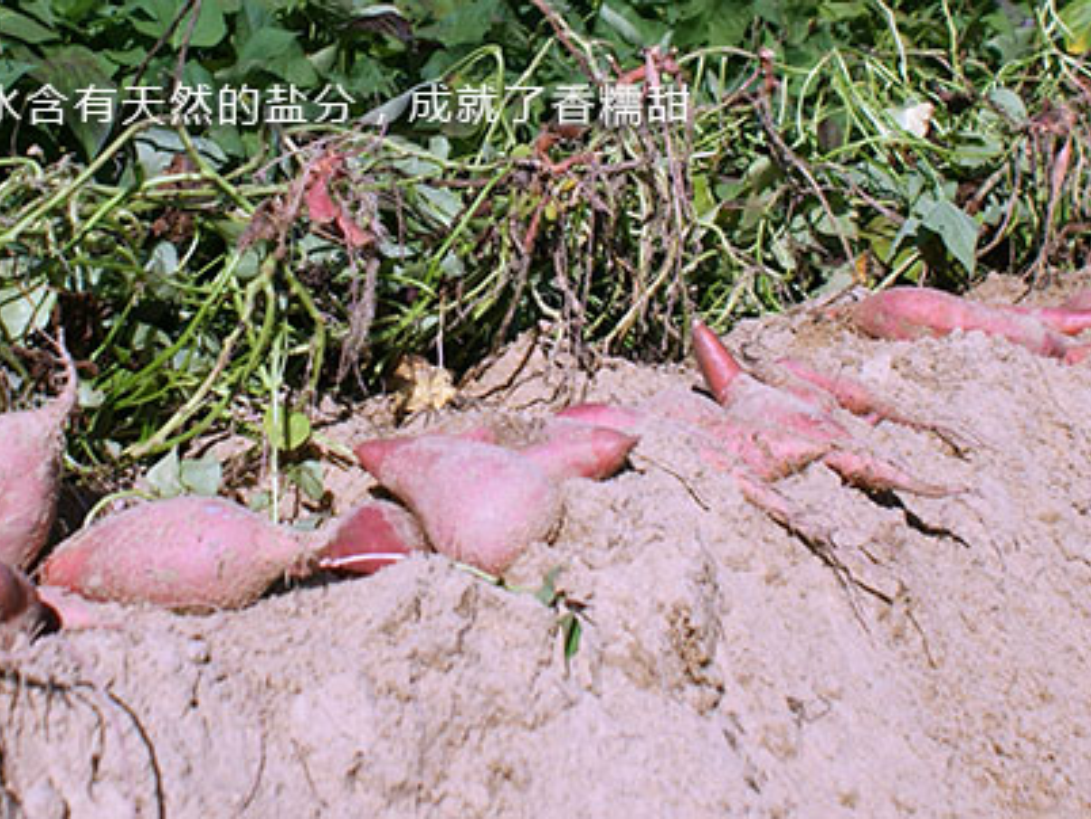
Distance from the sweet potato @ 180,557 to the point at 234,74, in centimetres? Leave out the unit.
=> 50.2
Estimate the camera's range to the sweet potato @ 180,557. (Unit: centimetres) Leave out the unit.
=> 102.1
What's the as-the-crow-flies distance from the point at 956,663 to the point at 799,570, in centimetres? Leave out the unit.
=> 11.4
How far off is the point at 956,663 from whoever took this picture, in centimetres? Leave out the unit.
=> 113.5
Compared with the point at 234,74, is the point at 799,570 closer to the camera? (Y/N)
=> Y
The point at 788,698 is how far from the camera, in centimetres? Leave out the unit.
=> 105.9
